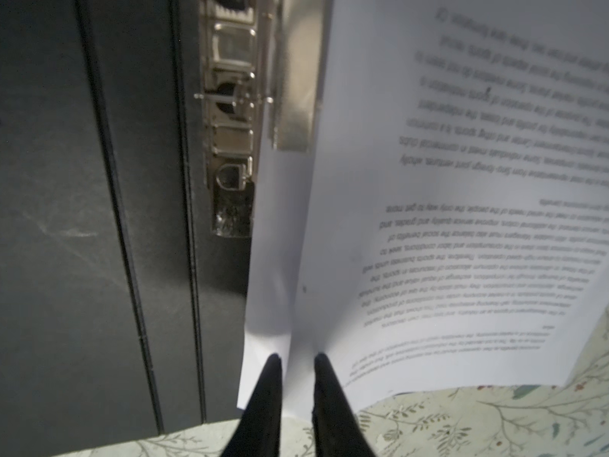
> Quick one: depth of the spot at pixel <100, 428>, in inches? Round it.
~5 inches
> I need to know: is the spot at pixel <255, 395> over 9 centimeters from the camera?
no
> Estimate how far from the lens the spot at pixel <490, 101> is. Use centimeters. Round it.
~9 centimeters
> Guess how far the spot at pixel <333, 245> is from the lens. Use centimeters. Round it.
~9 centimeters
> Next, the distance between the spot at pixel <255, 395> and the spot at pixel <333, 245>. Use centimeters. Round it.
~5 centimeters
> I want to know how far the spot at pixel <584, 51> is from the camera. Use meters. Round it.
~0.09 meters
